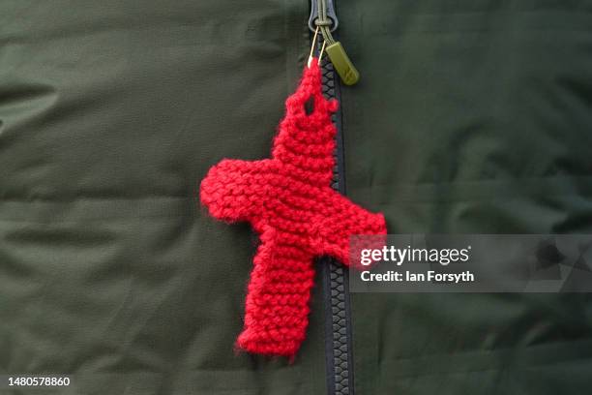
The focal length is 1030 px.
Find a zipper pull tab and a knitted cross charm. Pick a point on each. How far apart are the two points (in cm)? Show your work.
Zipper pull tab: at (342, 63), depth ≈ 36.9 cm
Knitted cross charm: at (287, 219), depth ≈ 37.0 cm
Gap in the image plane ≈ 5.9 cm
Depth gap = 37.0 - 36.9 = 0.1 cm
Straight-line distance = sqrt(gap in the image plane^2 + depth gap^2) = sqrt(5.9^2 + 0.1^2) = 5.9 cm
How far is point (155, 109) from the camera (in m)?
0.373
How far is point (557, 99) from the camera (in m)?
0.378
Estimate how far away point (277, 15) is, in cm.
37.6
